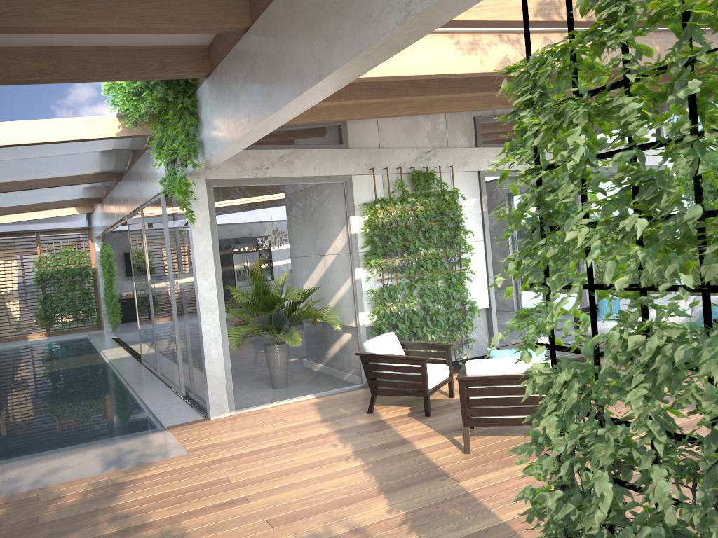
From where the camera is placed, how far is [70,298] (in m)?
18.4

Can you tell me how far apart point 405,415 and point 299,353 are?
5.53ft

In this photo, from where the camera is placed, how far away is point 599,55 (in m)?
1.94

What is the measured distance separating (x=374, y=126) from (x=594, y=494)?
6442 mm

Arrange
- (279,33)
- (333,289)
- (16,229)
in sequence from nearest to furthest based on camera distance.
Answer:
(279,33) → (333,289) → (16,229)

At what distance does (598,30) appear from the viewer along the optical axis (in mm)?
1867

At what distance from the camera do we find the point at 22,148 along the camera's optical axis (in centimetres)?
800

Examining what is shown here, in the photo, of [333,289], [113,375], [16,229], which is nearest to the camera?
[333,289]

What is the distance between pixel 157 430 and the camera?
6.97m

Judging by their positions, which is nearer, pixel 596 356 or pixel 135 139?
pixel 596 356

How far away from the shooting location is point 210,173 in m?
6.90

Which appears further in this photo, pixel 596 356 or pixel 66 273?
pixel 66 273

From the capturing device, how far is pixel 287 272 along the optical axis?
290 inches

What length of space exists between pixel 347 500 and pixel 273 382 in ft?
10.1

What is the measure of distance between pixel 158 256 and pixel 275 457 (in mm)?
4446

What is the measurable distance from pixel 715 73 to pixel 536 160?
26.8 inches

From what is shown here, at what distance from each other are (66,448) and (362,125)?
502 centimetres

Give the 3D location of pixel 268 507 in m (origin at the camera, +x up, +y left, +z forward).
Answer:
(-1.67, 0.63, 4.34)

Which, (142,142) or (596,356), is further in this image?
(142,142)

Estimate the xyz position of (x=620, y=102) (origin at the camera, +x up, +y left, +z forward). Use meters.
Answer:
(0.49, -0.77, 1.84)

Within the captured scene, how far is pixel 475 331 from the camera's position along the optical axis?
341 inches

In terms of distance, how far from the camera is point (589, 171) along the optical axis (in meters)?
1.99

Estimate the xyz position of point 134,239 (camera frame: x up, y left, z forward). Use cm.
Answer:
(51, 394, 1090)
